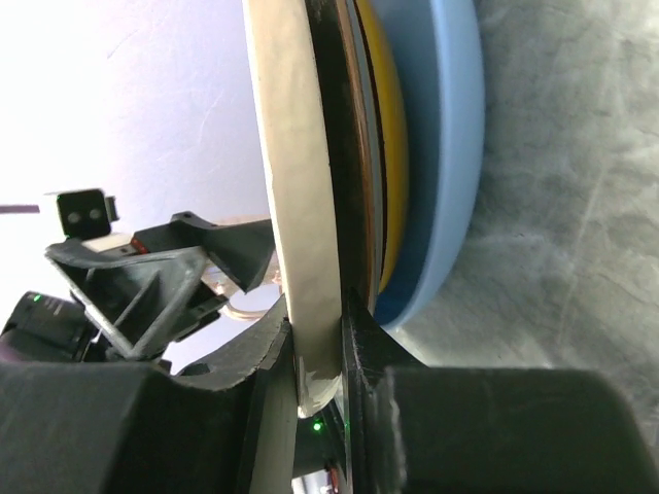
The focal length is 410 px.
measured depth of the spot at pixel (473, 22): 11.4cm
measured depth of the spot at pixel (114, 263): 26.0cm
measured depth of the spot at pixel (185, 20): 47.3cm
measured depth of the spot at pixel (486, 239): 14.4cm
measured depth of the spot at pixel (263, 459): 6.7cm
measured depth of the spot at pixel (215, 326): 70.3cm
